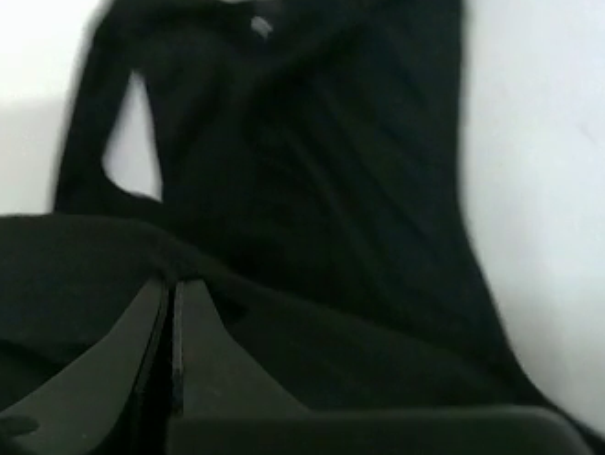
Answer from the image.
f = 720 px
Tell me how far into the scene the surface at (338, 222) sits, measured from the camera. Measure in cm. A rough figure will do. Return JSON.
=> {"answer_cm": 33}
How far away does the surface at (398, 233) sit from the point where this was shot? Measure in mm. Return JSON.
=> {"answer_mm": 323}
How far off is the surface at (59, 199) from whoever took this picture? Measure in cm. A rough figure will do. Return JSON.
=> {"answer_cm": 45}
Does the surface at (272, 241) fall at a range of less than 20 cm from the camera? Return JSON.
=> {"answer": false}
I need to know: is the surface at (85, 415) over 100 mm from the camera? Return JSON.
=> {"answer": false}
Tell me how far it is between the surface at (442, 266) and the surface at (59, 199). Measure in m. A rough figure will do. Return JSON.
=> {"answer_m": 0.26}
